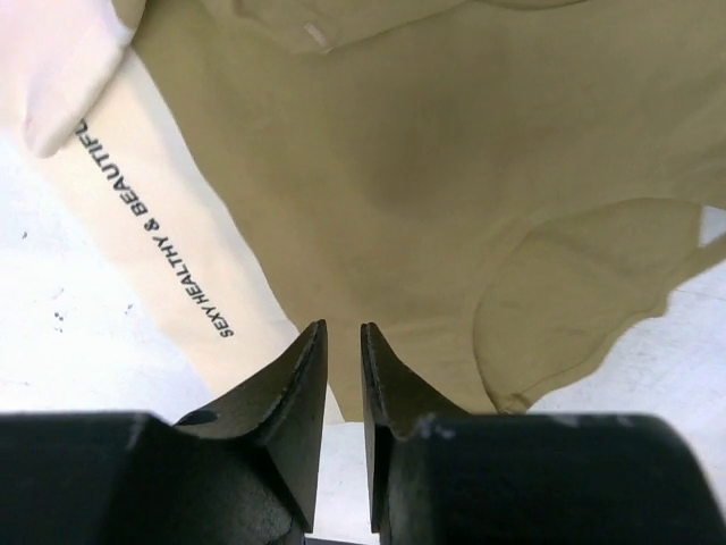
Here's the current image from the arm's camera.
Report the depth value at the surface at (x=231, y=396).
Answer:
Roughly 8.6 centimeters from the viewpoint.
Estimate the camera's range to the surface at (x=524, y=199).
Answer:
About 18.8 centimeters.
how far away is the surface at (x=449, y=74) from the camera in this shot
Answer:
The depth is 15.9 centimeters.
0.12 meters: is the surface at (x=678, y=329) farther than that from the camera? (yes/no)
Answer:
Yes.
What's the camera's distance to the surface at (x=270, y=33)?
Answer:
Approximately 15.3 centimeters.
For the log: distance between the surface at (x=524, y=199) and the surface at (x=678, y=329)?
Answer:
I'd say 12.0 centimeters.
